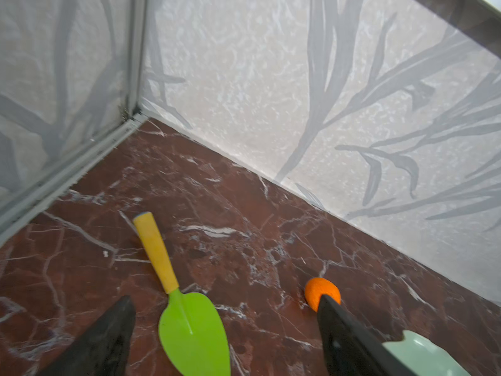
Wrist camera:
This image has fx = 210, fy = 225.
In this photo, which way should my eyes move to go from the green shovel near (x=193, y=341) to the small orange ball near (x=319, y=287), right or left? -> right
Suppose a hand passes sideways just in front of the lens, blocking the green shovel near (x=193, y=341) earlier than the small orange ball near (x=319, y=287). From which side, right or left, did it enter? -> left
